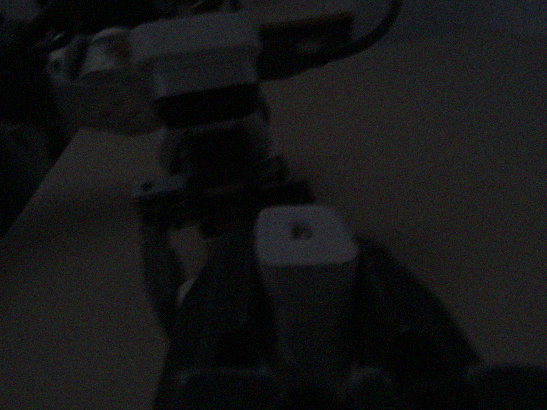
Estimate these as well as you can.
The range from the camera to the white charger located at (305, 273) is 0.066 m.
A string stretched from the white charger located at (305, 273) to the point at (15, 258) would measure 0.235 m.
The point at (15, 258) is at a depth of 0.221 m.
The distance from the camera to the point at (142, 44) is 0.114 m.
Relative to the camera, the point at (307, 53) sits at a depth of 0.139 m.
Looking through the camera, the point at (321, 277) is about 0.067 m away.
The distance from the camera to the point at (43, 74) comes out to 0.201 m.
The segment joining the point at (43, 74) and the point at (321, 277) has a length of 0.219 m.
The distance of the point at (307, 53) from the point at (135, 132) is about 0.145 m.
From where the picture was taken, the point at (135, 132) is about 0.234 m away.
